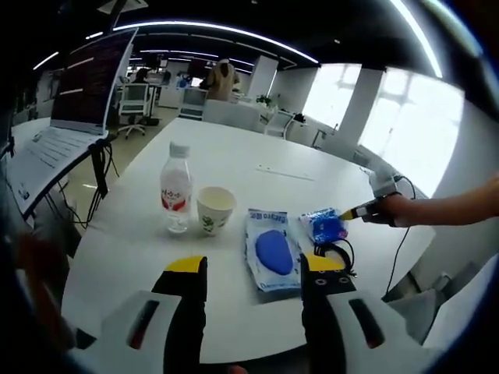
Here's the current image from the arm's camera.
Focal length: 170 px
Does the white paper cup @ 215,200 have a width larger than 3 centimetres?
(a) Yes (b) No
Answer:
a
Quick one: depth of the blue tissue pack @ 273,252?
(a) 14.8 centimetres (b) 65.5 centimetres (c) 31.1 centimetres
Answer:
c
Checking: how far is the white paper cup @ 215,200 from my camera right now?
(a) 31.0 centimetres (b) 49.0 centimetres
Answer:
a
